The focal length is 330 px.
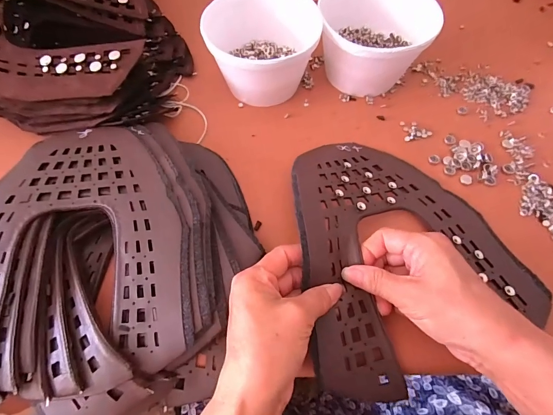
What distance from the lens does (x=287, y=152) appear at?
0.367 metres

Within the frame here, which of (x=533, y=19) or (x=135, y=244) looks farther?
(x=533, y=19)

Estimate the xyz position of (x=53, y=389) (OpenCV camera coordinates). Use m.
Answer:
(-0.160, 0.130, 0.231)

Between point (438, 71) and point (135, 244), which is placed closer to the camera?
point (135, 244)

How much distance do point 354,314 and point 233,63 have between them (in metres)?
0.271

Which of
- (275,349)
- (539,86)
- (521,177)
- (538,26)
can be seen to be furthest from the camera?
(538,26)

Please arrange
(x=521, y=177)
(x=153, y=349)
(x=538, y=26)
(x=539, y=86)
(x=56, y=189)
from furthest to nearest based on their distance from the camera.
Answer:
(x=538, y=26), (x=539, y=86), (x=521, y=177), (x=56, y=189), (x=153, y=349)

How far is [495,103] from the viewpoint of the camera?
1.320 ft

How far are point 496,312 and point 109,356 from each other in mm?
260

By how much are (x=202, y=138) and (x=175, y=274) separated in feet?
0.557

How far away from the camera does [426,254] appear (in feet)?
0.805

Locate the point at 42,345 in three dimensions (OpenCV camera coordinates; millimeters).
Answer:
(-175, 103, 240)

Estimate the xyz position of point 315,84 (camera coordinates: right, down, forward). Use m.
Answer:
(0.047, -0.154, 0.416)

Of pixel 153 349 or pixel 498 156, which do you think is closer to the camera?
pixel 153 349

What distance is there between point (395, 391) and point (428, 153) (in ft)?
0.776

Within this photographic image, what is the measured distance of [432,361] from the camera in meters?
0.267

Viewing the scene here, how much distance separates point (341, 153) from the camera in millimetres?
351

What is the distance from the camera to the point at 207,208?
288 millimetres

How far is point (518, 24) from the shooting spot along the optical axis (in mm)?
485

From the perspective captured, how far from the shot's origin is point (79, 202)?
0.280 metres

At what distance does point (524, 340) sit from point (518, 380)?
28mm

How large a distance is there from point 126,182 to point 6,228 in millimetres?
104

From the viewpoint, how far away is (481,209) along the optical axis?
0.341 meters
